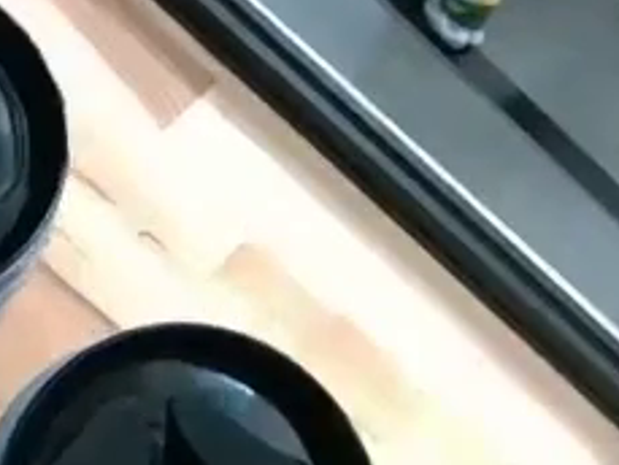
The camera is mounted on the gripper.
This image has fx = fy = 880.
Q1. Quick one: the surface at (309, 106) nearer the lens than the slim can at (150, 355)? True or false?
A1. false

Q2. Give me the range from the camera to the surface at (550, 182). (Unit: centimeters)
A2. roughly 176.0 cm

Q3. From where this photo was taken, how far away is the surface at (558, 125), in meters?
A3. roughly 1.828 m

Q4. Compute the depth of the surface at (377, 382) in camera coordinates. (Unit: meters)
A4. roughly 0.373 m

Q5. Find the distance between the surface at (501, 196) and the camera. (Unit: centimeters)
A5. roughly 169.1 cm

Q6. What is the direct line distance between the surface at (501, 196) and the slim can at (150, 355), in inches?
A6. roughly 63.5 in

